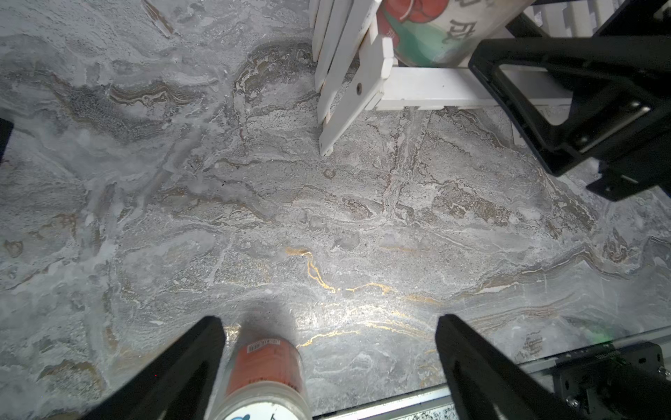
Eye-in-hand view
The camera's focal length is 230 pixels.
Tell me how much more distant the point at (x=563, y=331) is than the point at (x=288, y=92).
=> 2.2 inches
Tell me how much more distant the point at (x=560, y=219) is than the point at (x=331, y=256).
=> 2.9 inches
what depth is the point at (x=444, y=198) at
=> 12.1 inches
